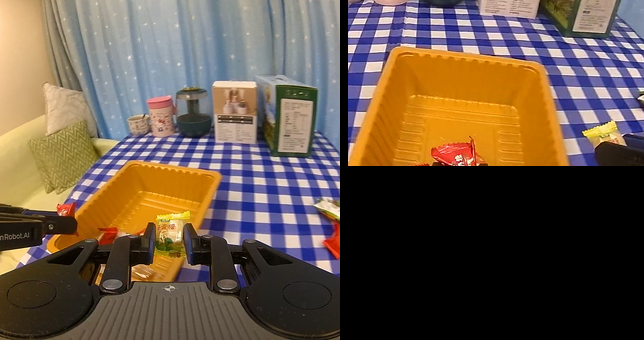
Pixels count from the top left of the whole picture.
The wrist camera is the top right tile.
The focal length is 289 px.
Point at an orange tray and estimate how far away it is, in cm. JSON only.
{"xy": [531, 71], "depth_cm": 39.5}
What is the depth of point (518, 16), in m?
0.642
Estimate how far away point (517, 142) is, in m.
0.376
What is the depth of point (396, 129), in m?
0.353
